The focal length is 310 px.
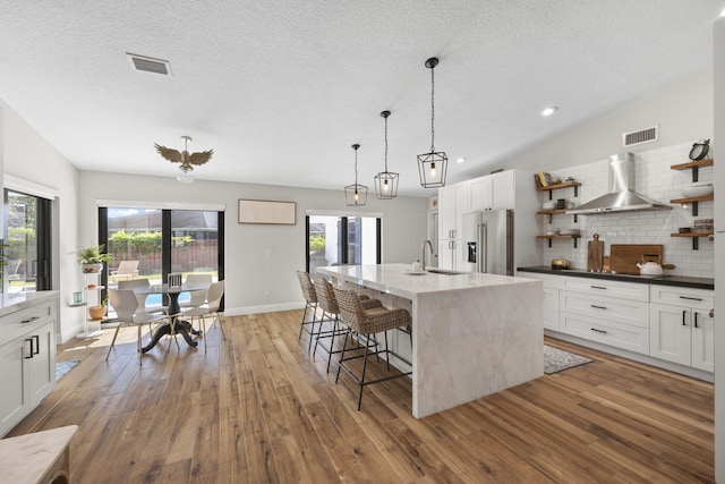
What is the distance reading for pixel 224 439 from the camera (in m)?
2.04

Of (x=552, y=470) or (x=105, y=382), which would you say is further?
(x=105, y=382)

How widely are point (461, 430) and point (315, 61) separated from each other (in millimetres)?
3012

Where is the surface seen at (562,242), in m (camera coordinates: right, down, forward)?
(2.88, 0.00, 4.50)

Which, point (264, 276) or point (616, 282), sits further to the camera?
point (264, 276)

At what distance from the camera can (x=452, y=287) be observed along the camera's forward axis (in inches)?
95.7

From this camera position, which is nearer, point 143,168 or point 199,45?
point 199,45

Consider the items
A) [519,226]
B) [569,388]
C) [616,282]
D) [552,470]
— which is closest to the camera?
[552,470]

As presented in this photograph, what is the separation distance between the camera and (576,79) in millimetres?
3285

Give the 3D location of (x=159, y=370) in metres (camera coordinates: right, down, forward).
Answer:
(-2.05, 1.29, 3.15)

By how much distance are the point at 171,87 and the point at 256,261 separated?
338 centimetres

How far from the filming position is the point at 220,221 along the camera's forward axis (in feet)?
18.1

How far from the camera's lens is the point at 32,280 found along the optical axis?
357 centimetres

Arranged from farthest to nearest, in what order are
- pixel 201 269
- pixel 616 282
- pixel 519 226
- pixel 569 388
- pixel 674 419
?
pixel 201 269 > pixel 519 226 > pixel 616 282 > pixel 569 388 > pixel 674 419

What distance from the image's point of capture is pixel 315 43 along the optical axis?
7.87ft

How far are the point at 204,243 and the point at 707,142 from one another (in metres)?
6.68

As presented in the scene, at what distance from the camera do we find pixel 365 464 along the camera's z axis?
1.81 m

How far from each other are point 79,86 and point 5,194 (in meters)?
1.49

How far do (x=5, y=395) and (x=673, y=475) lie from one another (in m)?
3.99

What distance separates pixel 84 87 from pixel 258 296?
380 cm

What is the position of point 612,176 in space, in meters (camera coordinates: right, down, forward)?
(3.04, -0.80, 3.80)

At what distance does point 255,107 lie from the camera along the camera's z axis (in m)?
3.22

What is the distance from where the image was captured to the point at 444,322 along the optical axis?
2352mm
